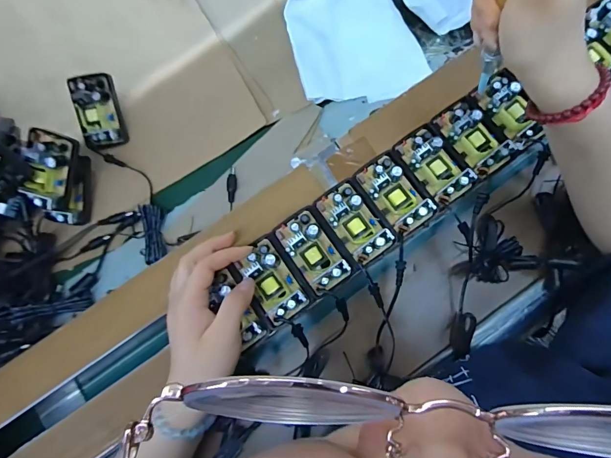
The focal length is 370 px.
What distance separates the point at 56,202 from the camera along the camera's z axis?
0.414 m

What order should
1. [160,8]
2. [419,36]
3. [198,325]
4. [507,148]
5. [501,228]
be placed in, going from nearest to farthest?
[198,325], [507,148], [501,228], [419,36], [160,8]

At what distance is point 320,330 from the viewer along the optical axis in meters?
0.405

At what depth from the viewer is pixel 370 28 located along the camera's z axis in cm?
42.9

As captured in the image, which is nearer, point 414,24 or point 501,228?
point 501,228

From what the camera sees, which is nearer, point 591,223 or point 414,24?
point 591,223

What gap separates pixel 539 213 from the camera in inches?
15.04

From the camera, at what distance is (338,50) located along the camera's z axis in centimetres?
43.3

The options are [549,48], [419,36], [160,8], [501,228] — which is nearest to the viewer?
[549,48]

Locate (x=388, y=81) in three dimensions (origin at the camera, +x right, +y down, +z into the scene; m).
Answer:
(0.102, -0.180, 0.435)

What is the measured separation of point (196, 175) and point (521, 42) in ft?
1.162

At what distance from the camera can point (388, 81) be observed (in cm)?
43.5

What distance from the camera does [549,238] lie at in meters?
0.377

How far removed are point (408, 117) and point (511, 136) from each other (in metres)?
0.103

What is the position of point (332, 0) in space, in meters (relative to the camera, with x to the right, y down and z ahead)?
(0.034, -0.275, 0.432)

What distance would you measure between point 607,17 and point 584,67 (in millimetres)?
191

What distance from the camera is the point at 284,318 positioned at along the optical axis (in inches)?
13.70

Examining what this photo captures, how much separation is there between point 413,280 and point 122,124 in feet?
1.287

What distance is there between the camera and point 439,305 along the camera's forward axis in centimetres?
40.8

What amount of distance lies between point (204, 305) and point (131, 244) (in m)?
0.175

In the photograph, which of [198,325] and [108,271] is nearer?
[198,325]

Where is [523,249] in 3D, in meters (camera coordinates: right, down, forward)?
(0.239, 0.022, 0.387)

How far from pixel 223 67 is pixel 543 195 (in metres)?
0.391
